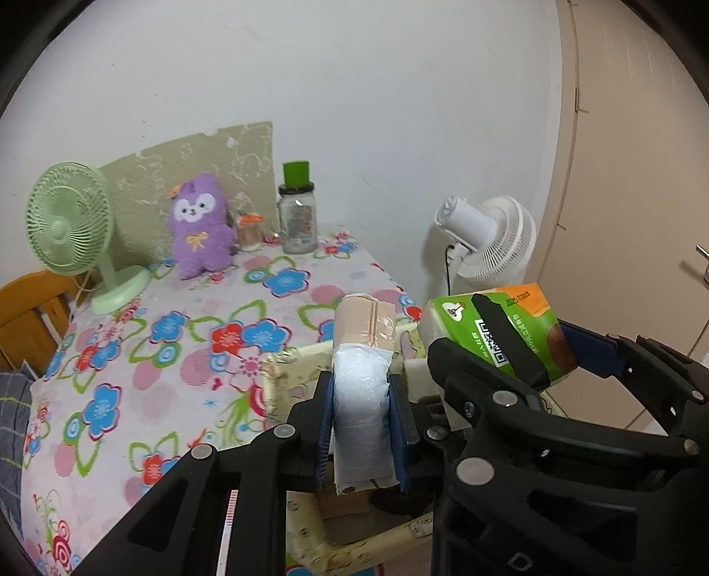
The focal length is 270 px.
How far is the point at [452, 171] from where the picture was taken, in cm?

approximately 72.1cm

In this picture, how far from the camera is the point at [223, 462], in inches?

approximately 2.6in

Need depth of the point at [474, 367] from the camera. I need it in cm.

approximately 8.4cm

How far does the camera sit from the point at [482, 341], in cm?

approximately 10.7cm

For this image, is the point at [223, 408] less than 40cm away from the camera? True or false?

true

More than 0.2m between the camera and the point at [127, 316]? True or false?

true

